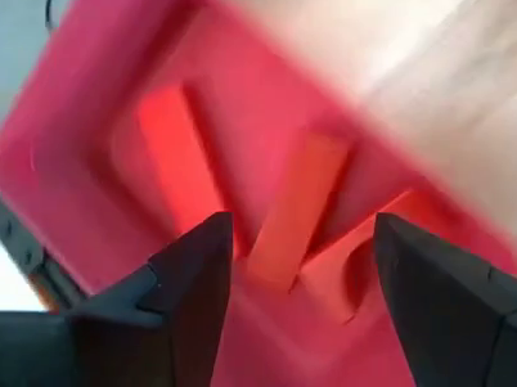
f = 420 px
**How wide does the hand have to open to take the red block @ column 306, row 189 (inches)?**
approximately 0.9 in

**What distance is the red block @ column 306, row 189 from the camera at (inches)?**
approximately 7.6 in

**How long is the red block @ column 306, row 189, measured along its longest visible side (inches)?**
approximately 3.0 in

